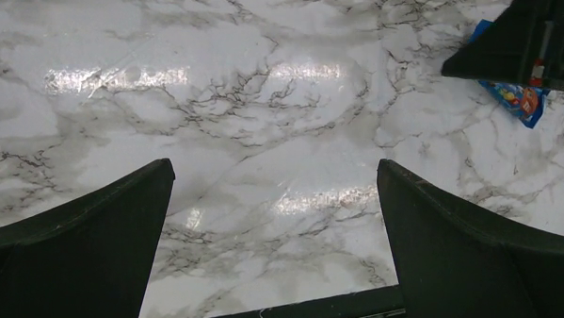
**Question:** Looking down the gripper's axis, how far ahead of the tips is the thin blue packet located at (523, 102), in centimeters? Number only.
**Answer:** 19.4

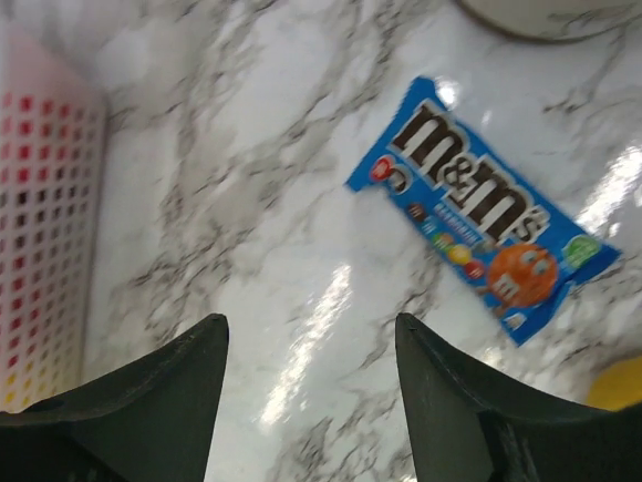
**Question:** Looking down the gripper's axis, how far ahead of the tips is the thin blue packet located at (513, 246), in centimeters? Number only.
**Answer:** 5.6

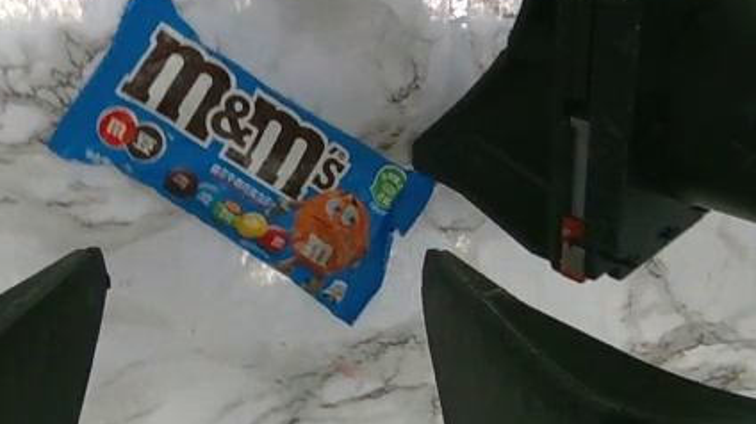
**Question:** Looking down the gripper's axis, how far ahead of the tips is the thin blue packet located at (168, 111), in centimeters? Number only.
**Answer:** 8.8

